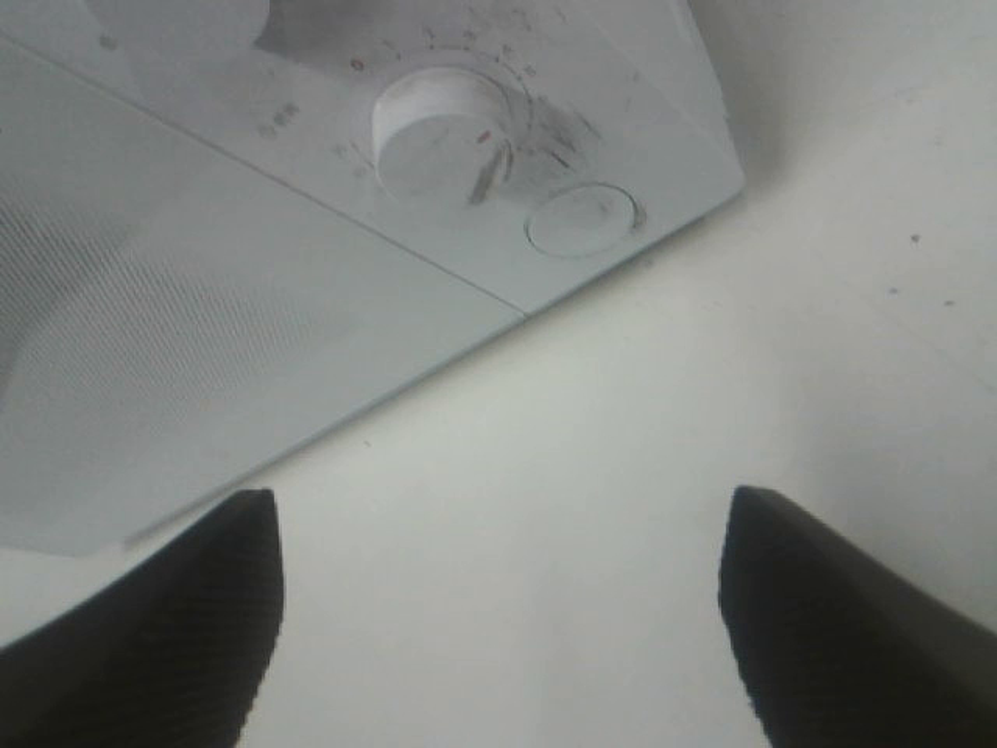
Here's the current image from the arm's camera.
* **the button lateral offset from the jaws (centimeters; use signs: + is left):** -3.1
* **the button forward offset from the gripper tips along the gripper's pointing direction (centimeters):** 14.6
